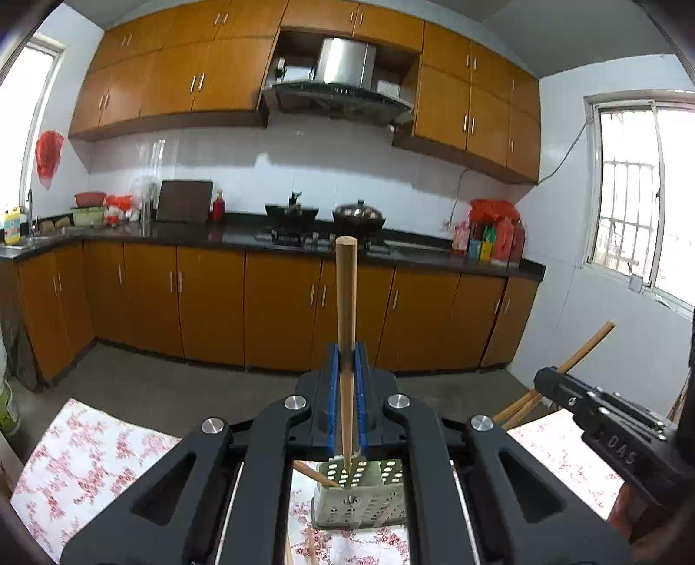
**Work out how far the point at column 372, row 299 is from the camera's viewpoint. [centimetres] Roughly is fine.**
139 centimeters

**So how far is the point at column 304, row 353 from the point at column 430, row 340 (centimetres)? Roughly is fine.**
75 centimeters

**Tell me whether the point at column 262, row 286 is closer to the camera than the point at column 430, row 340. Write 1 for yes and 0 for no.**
1

